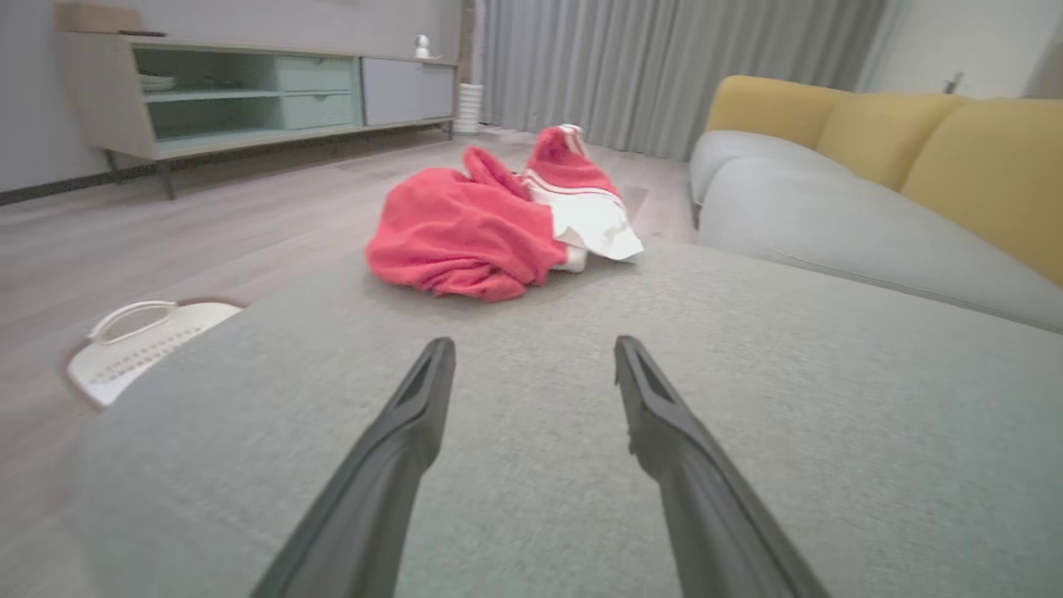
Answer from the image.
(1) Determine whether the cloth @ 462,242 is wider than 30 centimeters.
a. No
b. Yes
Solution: a
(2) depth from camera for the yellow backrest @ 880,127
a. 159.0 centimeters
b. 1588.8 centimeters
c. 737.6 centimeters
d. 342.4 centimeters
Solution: a
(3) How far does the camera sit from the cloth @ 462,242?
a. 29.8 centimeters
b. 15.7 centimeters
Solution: a
